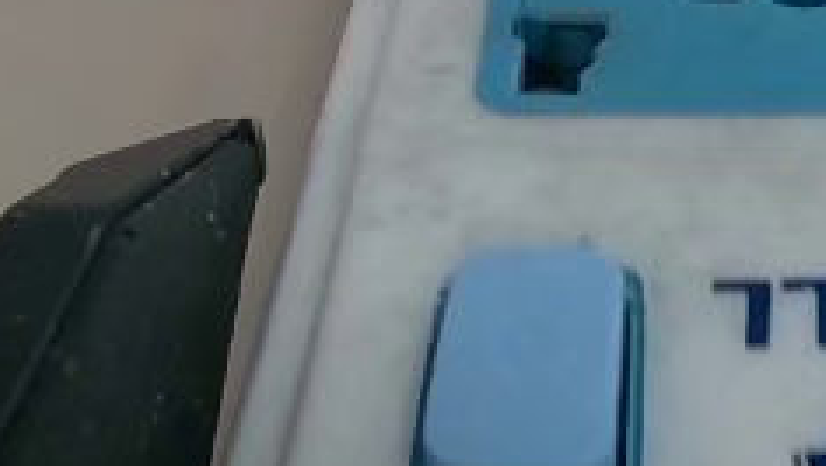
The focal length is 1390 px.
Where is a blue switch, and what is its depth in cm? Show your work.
Position in the image: (526, 439)
Edges: (425, 390), (638, 390)
Apparent span = 638 - 425 = 213 px
Actual span ≈ 1.2 cm
Depth = focal length * actual span / apparent span = 1390 * 1.2 / 213 = 7.8 cm
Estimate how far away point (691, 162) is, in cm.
9.3
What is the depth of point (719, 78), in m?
0.100
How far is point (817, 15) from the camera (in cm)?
10.7
